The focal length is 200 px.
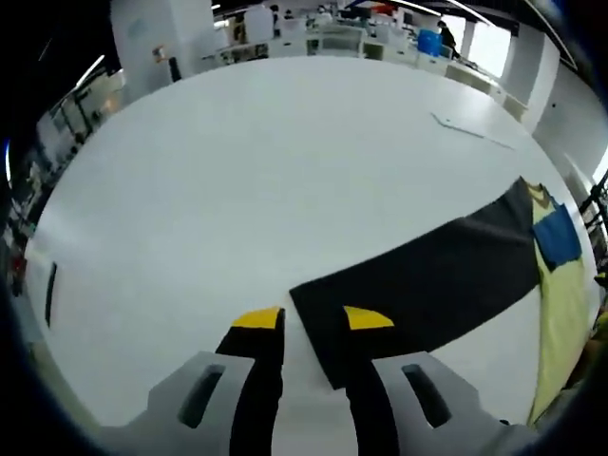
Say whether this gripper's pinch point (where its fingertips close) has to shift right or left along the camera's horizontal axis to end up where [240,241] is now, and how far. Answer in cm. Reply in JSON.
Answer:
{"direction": "left", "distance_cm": 6.2}

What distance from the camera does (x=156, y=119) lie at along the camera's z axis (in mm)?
377

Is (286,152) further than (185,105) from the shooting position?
No

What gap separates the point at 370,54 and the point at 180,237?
2.52m

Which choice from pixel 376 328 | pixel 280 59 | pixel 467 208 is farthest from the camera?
pixel 280 59

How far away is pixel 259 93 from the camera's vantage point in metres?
0.37

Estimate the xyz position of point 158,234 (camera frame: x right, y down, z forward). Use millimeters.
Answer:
(-174, 12, 181)

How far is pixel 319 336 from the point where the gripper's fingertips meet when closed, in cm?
3.4

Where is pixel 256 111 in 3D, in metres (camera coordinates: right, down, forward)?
(-0.101, -0.202, 0.315)

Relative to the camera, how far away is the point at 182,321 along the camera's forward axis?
13.3cm

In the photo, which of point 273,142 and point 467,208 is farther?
point 273,142

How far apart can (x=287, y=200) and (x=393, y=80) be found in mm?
533

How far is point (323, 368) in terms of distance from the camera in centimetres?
11.8

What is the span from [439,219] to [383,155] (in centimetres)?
10.9

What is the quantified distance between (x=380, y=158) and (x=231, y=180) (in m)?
0.18

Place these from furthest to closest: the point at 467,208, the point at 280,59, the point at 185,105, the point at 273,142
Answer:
the point at 280,59 > the point at 185,105 > the point at 273,142 > the point at 467,208

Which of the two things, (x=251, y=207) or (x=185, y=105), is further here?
(x=185, y=105)

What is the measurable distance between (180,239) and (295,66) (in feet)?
2.02

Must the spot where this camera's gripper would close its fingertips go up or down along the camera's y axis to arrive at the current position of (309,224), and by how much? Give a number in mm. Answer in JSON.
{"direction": "up", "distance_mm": 49}

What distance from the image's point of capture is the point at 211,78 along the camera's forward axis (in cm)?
53.5

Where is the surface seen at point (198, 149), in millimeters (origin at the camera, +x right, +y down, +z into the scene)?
(-175, -114, 261)

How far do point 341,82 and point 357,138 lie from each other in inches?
10.54

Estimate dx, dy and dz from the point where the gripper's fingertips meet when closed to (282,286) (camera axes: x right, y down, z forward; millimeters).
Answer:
(-20, -1, 29)

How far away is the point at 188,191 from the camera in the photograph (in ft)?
0.70

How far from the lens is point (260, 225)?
18.4cm

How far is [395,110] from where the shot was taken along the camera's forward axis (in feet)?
1.04

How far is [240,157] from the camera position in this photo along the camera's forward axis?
241 mm
